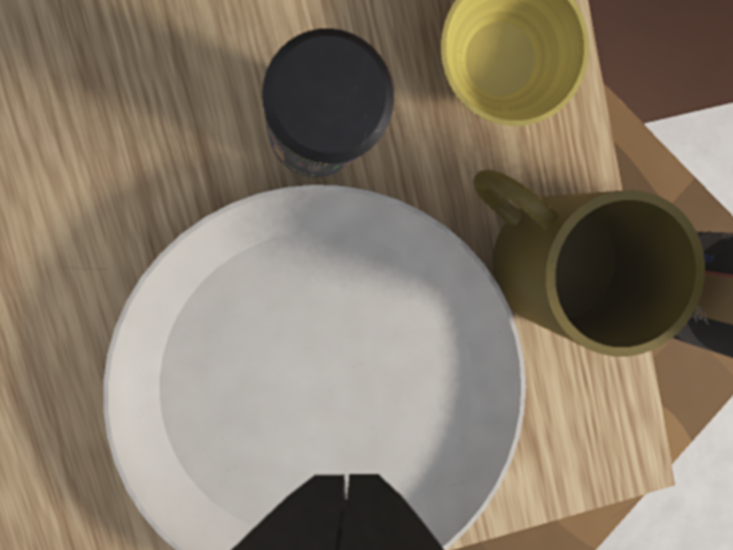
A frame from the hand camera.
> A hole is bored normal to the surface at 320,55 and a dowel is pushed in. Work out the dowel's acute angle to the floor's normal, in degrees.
0°
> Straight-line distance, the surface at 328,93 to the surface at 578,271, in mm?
221 millimetres
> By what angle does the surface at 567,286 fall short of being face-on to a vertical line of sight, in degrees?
0°
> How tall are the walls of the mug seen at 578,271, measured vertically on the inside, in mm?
85 millimetres
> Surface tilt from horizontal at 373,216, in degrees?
38°
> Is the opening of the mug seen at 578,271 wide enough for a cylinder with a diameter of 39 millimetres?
Yes
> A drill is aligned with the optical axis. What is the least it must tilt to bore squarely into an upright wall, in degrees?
81°
